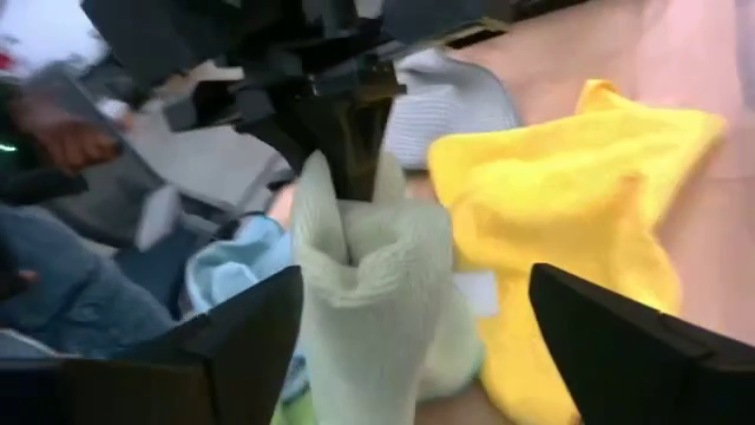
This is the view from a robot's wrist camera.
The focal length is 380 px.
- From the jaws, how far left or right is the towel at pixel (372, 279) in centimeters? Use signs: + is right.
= -1.3
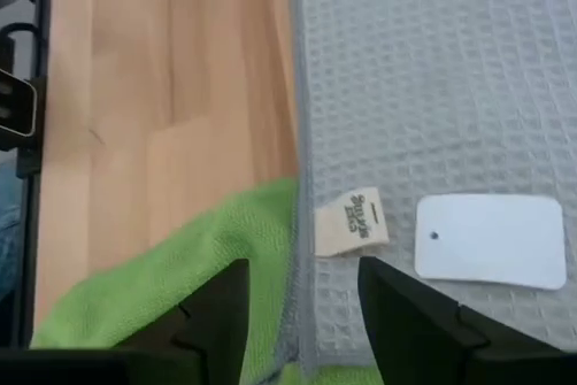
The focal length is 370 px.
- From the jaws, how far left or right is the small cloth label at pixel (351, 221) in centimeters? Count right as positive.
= 2.9
